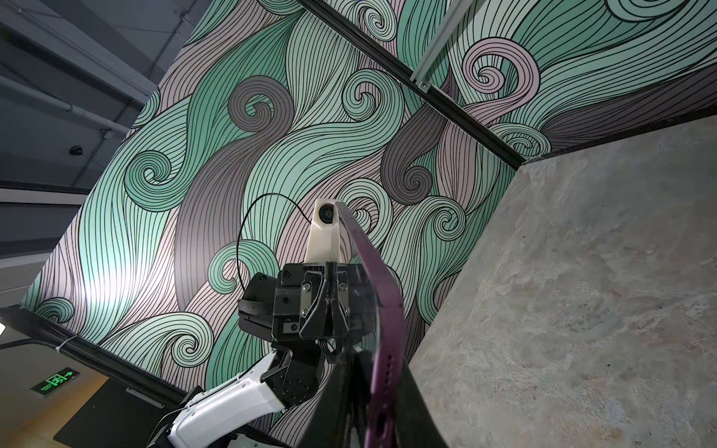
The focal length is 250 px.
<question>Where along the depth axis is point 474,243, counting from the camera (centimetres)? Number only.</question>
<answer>78.4</answer>
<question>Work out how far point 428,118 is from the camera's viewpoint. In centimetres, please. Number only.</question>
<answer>75.1</answer>
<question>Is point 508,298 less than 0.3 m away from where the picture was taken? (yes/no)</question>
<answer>no</answer>
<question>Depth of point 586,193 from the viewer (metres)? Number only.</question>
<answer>0.481</answer>
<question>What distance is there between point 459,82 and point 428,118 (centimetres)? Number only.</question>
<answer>12.3</answer>
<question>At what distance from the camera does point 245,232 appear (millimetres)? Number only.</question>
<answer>696</answer>
